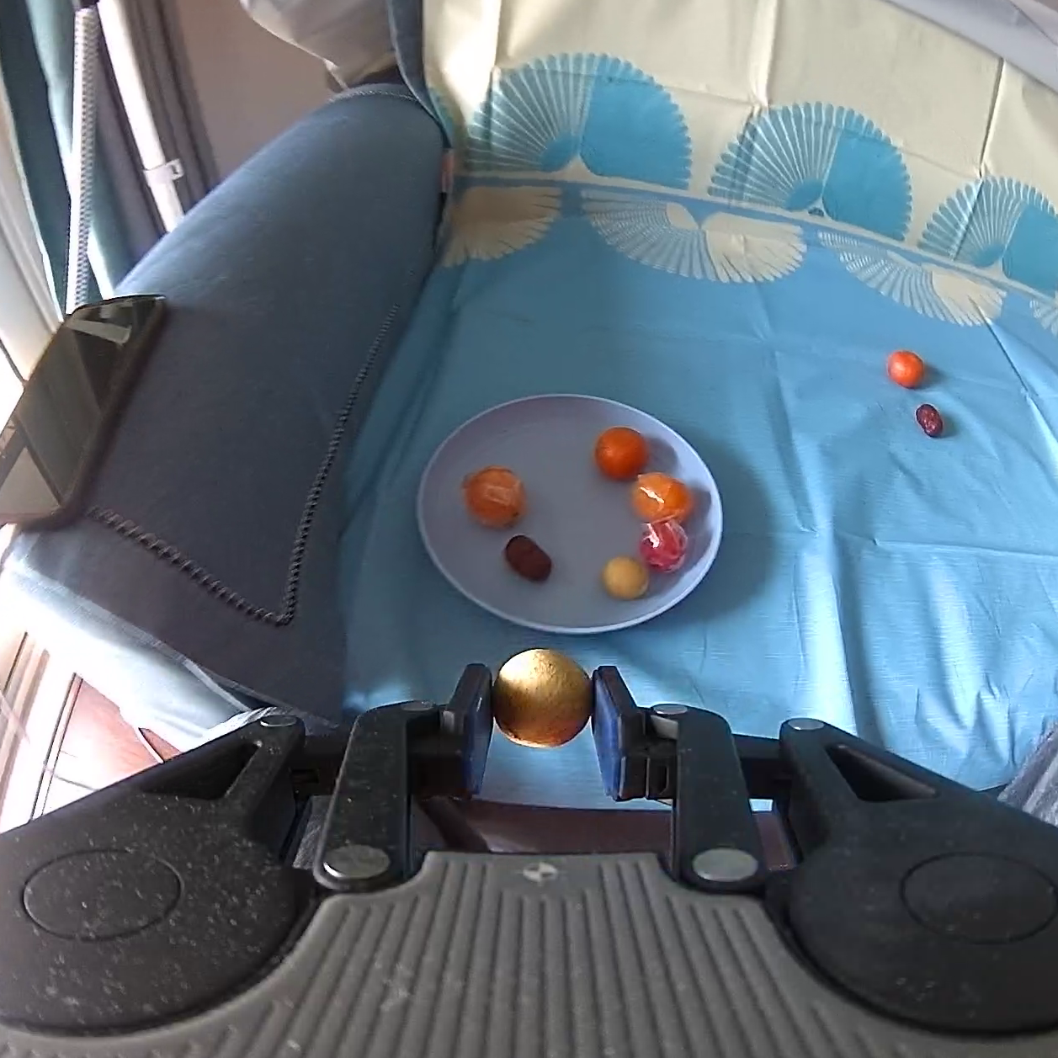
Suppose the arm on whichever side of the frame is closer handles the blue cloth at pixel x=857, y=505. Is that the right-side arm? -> yes
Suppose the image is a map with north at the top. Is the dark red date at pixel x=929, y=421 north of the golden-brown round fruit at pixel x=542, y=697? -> yes
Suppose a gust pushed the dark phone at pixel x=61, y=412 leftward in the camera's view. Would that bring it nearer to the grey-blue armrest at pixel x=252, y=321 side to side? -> no
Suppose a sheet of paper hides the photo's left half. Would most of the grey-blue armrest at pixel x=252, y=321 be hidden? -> yes
